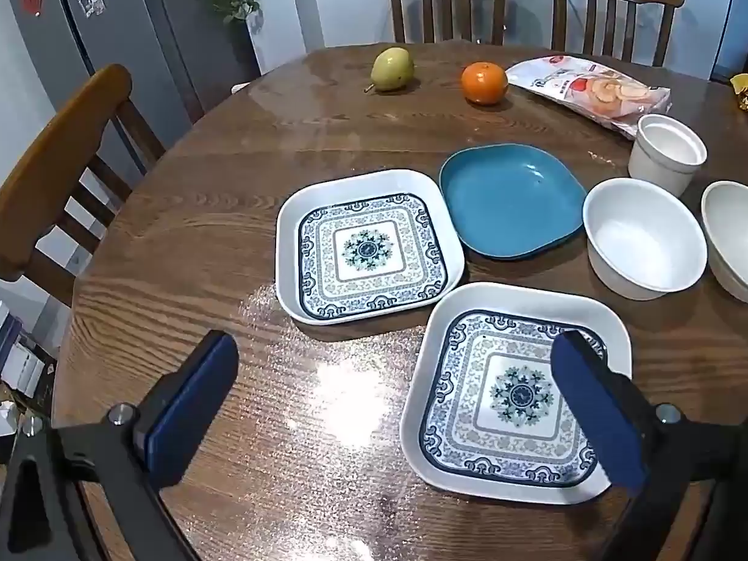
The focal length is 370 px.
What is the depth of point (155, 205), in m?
0.393
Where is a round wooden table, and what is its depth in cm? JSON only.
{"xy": [203, 256], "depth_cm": 33.0}
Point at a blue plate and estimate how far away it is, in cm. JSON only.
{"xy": [511, 201], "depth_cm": 33.9}
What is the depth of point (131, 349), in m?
0.262
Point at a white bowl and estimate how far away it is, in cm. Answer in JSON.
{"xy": [645, 239], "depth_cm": 28.9}
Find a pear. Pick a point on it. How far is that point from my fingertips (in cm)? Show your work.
Where the fingertips would meet: pixel (398, 324), depth: about 13.1 cm
Pear: pixel (392, 68), depth: about 46.9 cm
Ahead = object depth - fingertip depth = 46.9 - 13.1 = 33.8 cm
Right of the fingertips: about -1.0 cm
Down from the fingertips: about -24.7 cm
Distance = sqrt(ahead^2 + right^2 + down^2) = sqrt(33.8^2 + (-1.0)^2 + (-24.7)^2) = 41.9 cm
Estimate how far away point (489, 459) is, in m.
0.198
